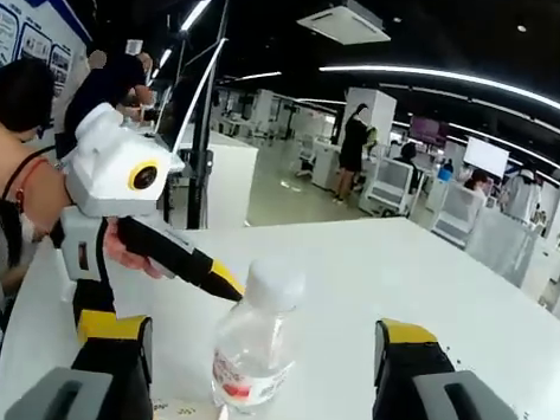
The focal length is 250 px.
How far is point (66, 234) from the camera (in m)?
0.135
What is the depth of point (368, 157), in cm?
333.0
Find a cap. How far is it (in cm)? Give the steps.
Position in the image: (276, 283)
Opposite edges: (247, 278), (303, 289)
Span in the image = sqrt((303 - 247)^2 + (289 - 278)^2) = 57 px
True span ≈ 3.0 cm
Depth = focal length * true span / span in the image = 250 * 3.0 / 57 = 13.2 cm
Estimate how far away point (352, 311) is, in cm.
36.6
